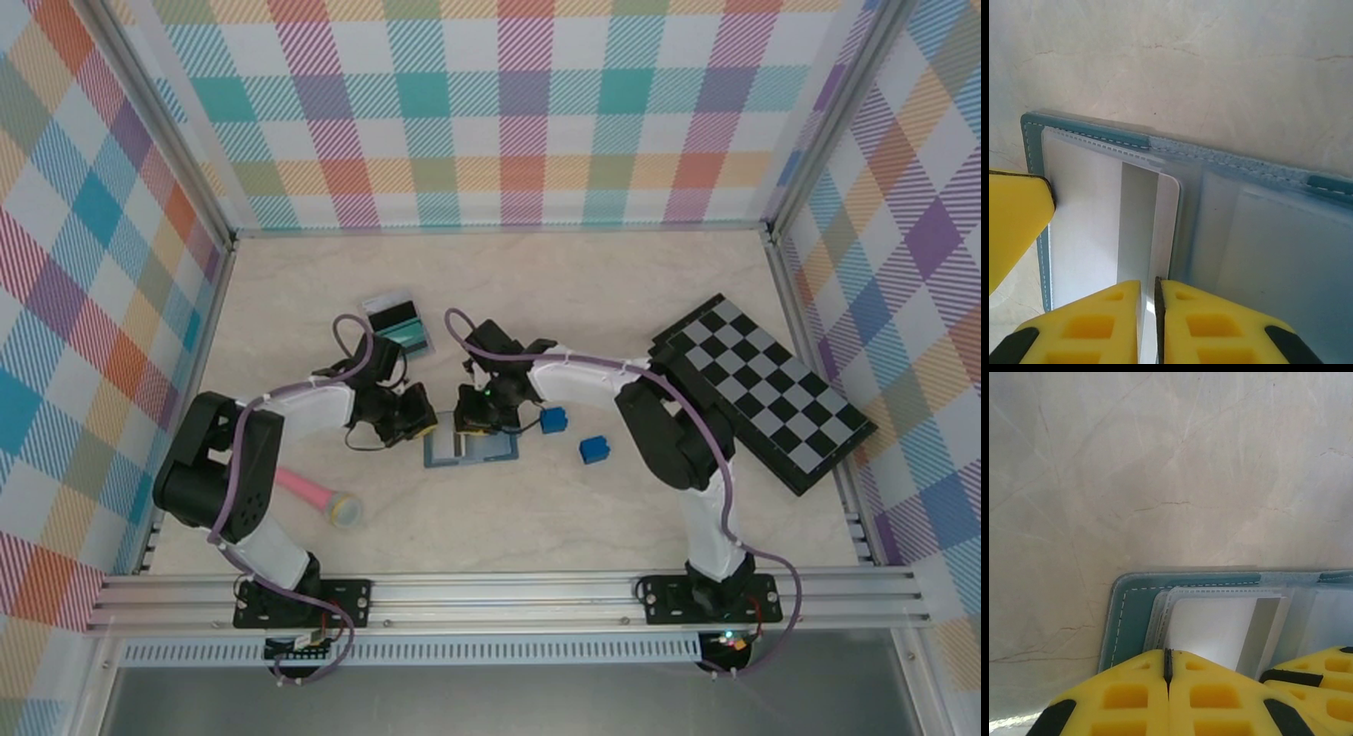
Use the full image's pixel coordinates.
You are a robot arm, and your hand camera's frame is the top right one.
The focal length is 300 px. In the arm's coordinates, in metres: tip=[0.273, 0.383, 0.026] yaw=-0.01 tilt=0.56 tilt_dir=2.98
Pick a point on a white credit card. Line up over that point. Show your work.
White credit card: at (1091, 205)
Spot straight below the gripper: (1157, 286)
Gap right in the image ≈ -0.027 m
Gap up in the image ≈ 0.022 m
Image right, in the arm's axes = (cos(yaw), sin(yaw)) = (cos(-0.01), sin(-0.01)) = (1.000, -0.010)
Image up, in the arm's axes = (-sin(yaw), cos(yaw)) = (0.010, 1.000)
Move = gap right × image right + gap up × image up = -0.027 × (1.000, -0.010) + 0.022 × (0.010, 1.000) = (-0.027, 0.022) m
Goal = tip + move = (0.273, 0.383) + (-0.027, 0.022) = (0.246, 0.405) m
Distance to move = √((-0.027)² + 0.022²) = 0.035 m
Already lined up (within 0.02 m)? 0.035 ≥ 0.02, so no
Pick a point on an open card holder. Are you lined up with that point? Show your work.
Open card holder: at (1095, 130)
Spot straight below the gripper: (1157, 286)
Gap right in the image ≈ -0.027 m
Gap up in the image ≈ 0.047 m
Image right, in the arm's axes = (cos(yaw), sin(yaw)) = (cos(-0.01), sin(-0.01)) = (1.000, -0.010)
Image up, in the arm's axes = (-sin(yaw), cos(yaw)) = (0.010, 1.000)
Move = gap right × image right + gap up × image up = -0.027 × (1.000, -0.010) + 0.047 × (0.010, 1.000) = (-0.027, 0.047) m
Goal = tip + move = (0.273, 0.383) + (-0.027, 0.047) = (0.246, 0.430) m
Distance to move = √((-0.027)² + 0.047²) = 0.054 m
Lined up (within 0.02 m)? 0.054 ≥ 0.02, so no
